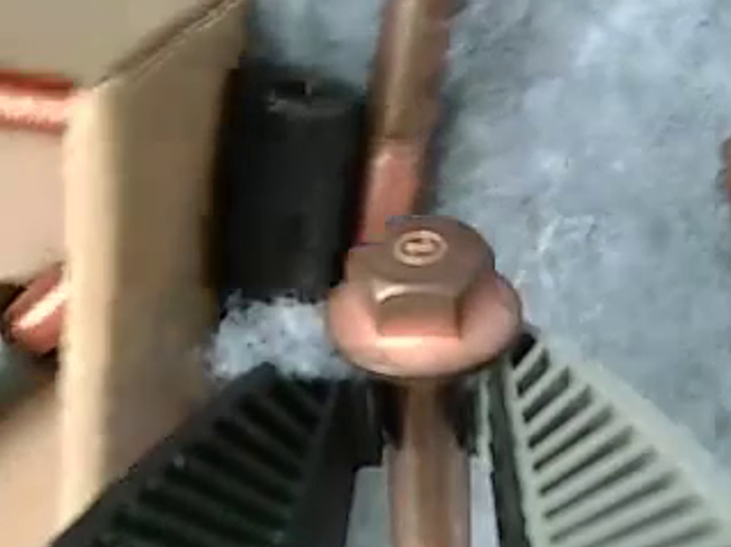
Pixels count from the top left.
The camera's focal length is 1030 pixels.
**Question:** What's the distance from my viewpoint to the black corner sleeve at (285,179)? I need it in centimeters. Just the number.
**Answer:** 13.9

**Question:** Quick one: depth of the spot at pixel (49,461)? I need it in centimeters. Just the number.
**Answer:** 18.7

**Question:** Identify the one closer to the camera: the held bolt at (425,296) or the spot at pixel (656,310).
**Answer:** held bolt at (425,296)

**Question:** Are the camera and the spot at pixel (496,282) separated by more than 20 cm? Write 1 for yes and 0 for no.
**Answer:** 0

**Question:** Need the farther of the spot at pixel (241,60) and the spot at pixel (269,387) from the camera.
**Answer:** spot at pixel (241,60)

